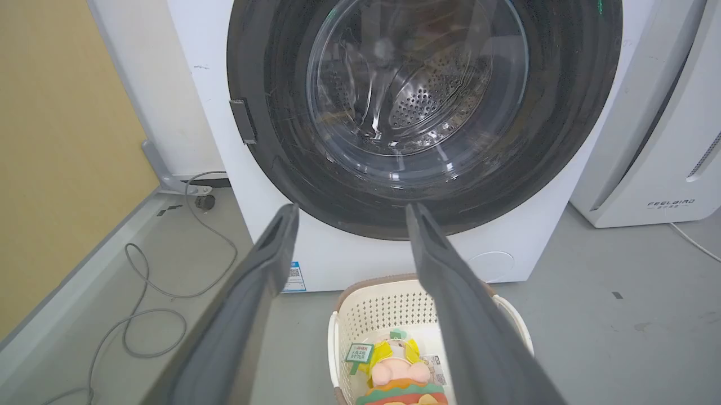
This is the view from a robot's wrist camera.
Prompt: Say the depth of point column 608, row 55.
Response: I'd say 30.5 centimeters.

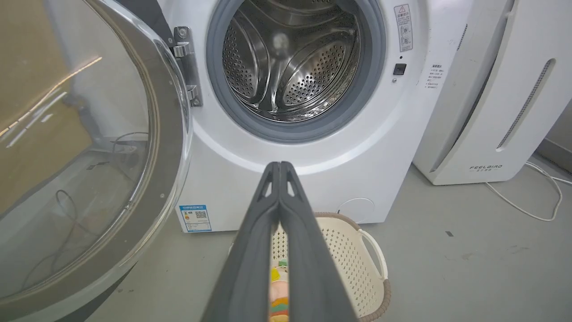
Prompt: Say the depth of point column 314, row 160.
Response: I'd say 53.1 centimeters.

